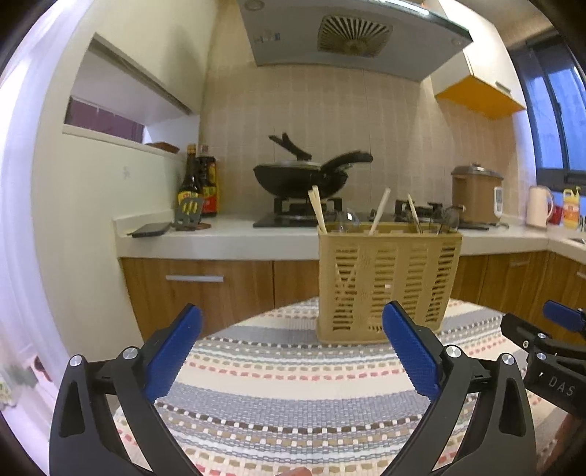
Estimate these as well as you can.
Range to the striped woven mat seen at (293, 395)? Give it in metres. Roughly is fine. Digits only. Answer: 0.19
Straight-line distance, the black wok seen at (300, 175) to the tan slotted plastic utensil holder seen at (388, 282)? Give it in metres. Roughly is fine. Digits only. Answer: 0.43
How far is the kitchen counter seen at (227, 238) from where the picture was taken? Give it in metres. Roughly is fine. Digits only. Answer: 0.43
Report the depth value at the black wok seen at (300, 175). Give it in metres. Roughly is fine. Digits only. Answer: 0.60
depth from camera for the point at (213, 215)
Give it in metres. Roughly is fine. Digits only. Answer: 0.84
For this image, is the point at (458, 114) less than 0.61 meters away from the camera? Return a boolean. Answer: False
